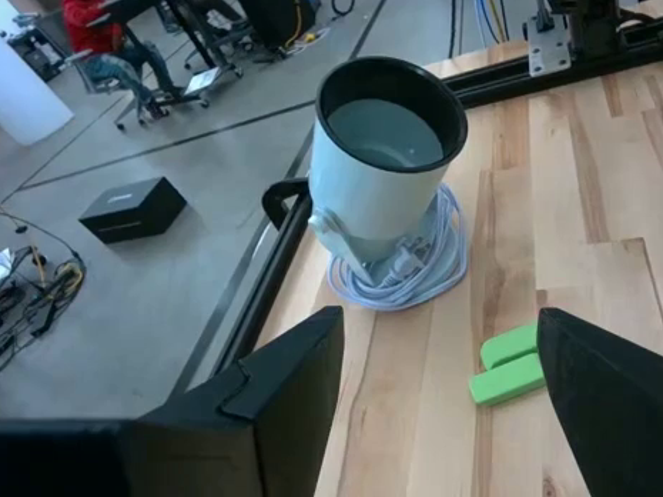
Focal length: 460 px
Prompt: Pushing the light-green eraser block near [516, 376] in a straight line until it touches the lamp: which way does the light-green eraser block near [516, 376] travel in the camera's view, right or left?
Response: Left

Prompt: If the lamp slid steadily rightward across the picture while the light-green eraser block near [516, 376] stayed put, would their side-to-side gap shrink at first?
Response: Yes

